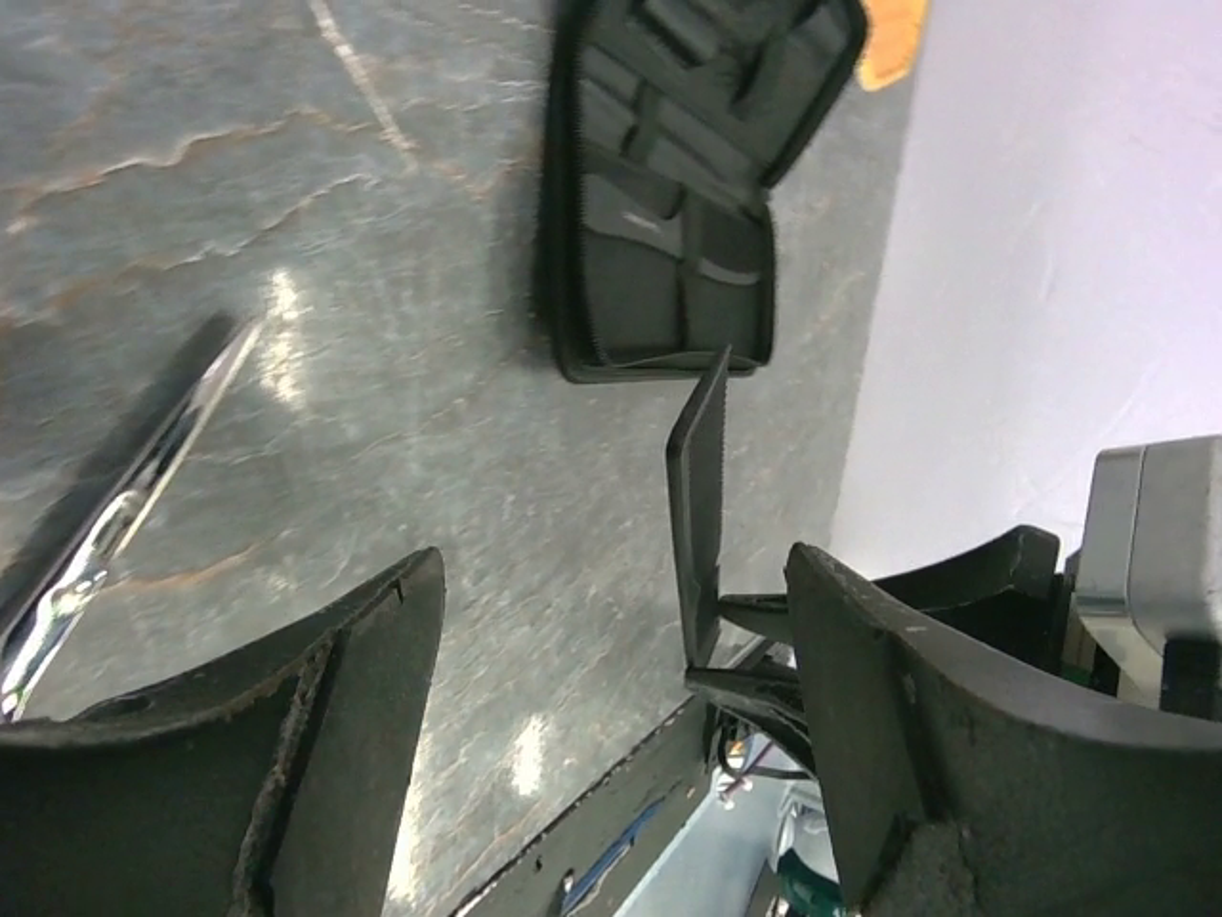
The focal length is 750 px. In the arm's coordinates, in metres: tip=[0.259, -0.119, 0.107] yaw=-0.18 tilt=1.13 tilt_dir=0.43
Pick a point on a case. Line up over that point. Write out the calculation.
Case: at (684, 104)
Spot straight below the gripper: (283, 470)
Gap right in the picture ≈ 0.205 m
Gap up in the picture ≈ 0.106 m
Picture right, in the arm's axes = (cos(yaw), sin(yaw)) = (cos(-0.18), sin(-0.18)) = (0.984, -0.179)
Picture up, in the arm's axes = (-sin(yaw), cos(yaw)) = (0.179, 0.984)
Move = gap right * picture right + gap up * picture up = 0.205 * (0.984, -0.179) + 0.106 * (0.179, 0.984) = (0.221, 0.068) m
Goal = tip + move = (0.259, -0.119) + (0.221, 0.068) = (0.480, -0.051) m
Distance to move = sqrt(0.221^2 + 0.068^2) = 0.231 m
Lined up to begin with (within 0.02 m)? 0.231 >= 0.02, so no
